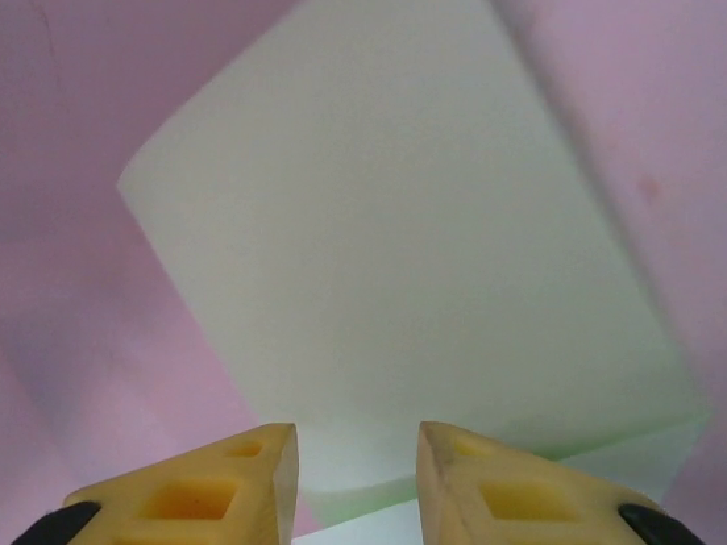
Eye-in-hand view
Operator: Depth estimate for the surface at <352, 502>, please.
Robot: approx. 6.0 in
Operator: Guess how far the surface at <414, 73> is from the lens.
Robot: approx. 4.1 in
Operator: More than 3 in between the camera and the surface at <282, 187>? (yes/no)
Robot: yes
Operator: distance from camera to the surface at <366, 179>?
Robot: approx. 4.6 in
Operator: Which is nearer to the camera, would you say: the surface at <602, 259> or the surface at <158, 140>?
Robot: the surface at <602, 259>
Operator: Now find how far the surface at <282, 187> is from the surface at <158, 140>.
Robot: approx. 2.0 in
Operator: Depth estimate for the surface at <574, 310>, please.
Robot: approx. 3.9 in
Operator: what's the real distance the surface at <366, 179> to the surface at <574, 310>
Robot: approx. 2.0 in
